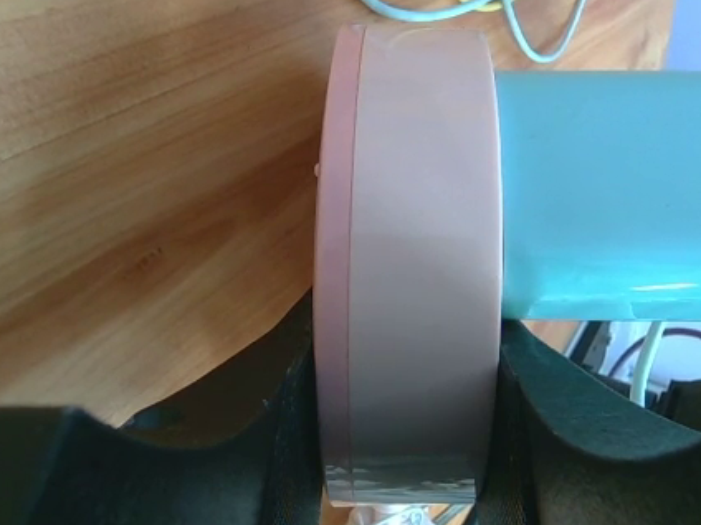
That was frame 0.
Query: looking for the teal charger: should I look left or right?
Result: right
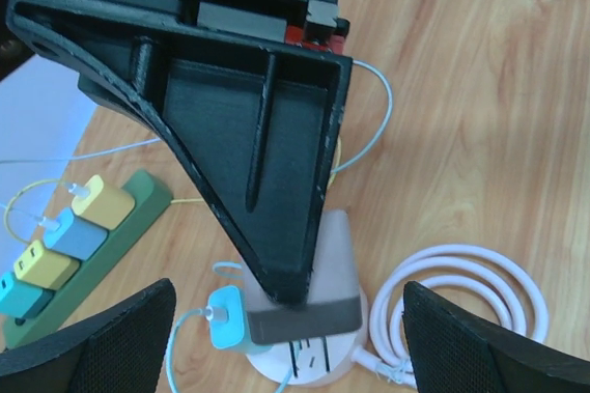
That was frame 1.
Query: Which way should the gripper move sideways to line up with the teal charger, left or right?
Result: left
